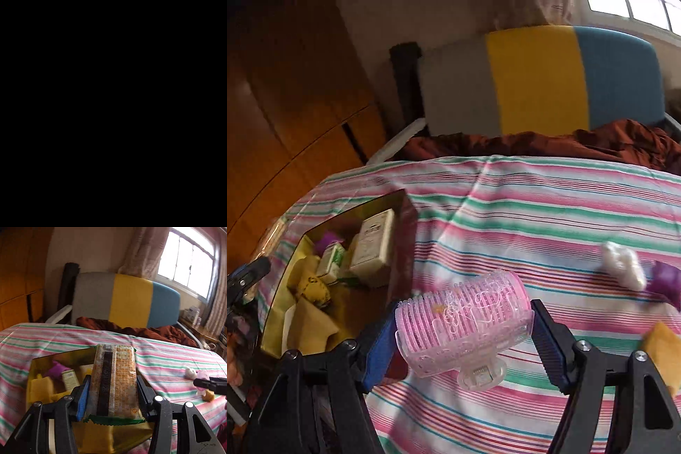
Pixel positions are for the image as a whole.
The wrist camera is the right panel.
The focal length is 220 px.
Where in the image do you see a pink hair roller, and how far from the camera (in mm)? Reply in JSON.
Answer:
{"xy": [467, 321], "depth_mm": 89}

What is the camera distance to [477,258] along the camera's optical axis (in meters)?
0.260

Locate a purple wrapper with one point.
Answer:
(668,283)

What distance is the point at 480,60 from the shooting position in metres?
0.704

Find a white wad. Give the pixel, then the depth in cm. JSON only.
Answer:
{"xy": [622, 263], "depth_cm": 16.1}

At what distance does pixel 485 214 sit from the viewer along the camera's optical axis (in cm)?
32.2

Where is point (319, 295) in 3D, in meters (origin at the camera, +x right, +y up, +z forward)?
(-0.202, -0.097, 0.261)

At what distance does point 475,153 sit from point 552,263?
1.165ft

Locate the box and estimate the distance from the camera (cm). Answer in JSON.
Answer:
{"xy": [296, 252], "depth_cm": 35.3}

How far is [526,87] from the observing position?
0.697m

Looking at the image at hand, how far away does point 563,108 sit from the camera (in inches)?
26.69

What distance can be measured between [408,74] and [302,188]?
2.635ft

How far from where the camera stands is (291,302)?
0.303 metres

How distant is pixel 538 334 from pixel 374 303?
0.772 feet

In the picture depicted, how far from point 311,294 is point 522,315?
0.298 meters

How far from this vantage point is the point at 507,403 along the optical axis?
134 mm

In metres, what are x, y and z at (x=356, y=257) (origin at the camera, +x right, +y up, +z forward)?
(-0.128, -0.038, 0.257)

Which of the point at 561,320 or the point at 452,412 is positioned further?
the point at 561,320

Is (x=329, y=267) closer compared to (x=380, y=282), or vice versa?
(x=380, y=282)

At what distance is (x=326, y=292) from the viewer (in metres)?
0.275

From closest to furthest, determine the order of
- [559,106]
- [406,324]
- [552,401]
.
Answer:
[406,324]
[552,401]
[559,106]
